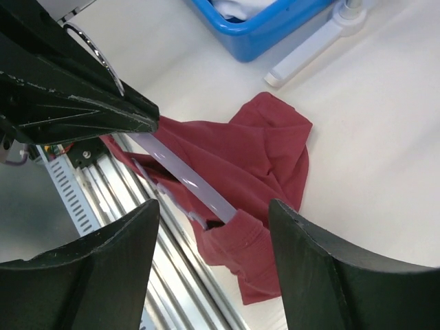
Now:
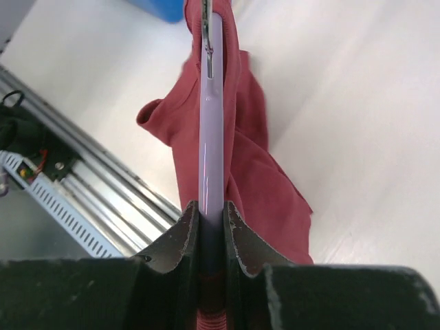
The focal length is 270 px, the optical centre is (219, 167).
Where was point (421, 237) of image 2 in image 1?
out of view
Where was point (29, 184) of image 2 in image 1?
[49, 160]
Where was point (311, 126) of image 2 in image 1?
[337, 205]
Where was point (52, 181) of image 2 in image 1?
[74, 167]
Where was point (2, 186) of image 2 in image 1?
[22, 152]
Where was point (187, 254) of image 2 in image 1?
on the gripper
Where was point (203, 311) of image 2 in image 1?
moved
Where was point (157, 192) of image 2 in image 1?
[174, 214]
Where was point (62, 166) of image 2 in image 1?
[88, 156]
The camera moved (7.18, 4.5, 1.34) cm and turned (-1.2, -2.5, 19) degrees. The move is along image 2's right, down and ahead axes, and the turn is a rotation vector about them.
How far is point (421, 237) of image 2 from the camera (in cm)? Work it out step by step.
Same point in image 1: out of view, so can't triangulate
Depth: about 33.1 cm
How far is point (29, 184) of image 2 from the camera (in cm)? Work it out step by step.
Same point in image 1: (49, 160)
Lens distortion: small
Corrected for the turn = (49, 160) rotated by (1.2, 2.5, -19) degrees = (71, 207)
Parallax in x = 71 - 29 = 42 px
Pixels from centre = 71 - 219 = -148 px
Depth = (focal length * move right - pixels from centre * move ahead) / parallax = (270 * 7.18 - (-148) * 1.34) / 42 = (1938.6 - (-198.32)) / 42 = 2136.92 / 42 = 50.9 cm
